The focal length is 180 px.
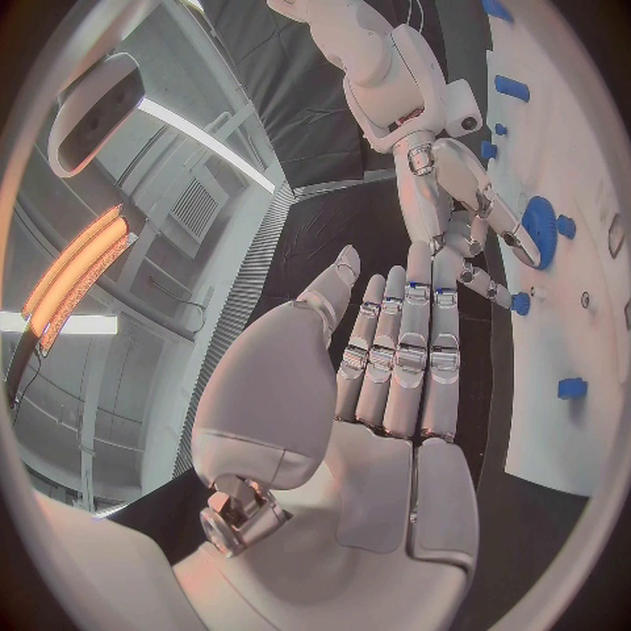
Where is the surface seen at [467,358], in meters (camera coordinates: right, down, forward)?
(0.614, 0.131, 0.583)

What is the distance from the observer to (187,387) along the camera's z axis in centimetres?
144.6

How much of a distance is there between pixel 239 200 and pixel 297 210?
1316 mm

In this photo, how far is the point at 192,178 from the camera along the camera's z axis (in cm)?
153.7

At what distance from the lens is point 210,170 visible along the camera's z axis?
1.72 m

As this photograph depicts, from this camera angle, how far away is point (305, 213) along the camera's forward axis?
129.5cm

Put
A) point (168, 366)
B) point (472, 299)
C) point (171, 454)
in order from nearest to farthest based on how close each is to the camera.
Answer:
point (472, 299) → point (171, 454) → point (168, 366)

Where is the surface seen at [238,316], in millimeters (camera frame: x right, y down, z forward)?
(-658, -17, 1389)

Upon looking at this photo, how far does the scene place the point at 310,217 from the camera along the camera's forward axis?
124.5 cm

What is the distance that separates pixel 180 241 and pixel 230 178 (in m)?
0.93

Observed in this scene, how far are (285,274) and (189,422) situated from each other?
1348 millimetres

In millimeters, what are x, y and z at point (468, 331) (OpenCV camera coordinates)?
(638, 45, 605)

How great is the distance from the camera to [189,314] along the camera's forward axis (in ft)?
6.03

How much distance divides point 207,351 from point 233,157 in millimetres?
1474

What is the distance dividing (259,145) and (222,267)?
156.5 centimetres

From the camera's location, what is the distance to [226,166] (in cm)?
183.7

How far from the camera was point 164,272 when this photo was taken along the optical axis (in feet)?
5.47

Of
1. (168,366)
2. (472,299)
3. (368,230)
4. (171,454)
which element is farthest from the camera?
(168,366)

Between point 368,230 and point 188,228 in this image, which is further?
point 188,228

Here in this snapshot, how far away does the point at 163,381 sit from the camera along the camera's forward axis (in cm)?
163.9

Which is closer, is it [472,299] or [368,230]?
[472,299]

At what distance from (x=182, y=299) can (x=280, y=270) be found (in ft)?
5.37

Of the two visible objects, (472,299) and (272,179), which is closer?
(472,299)
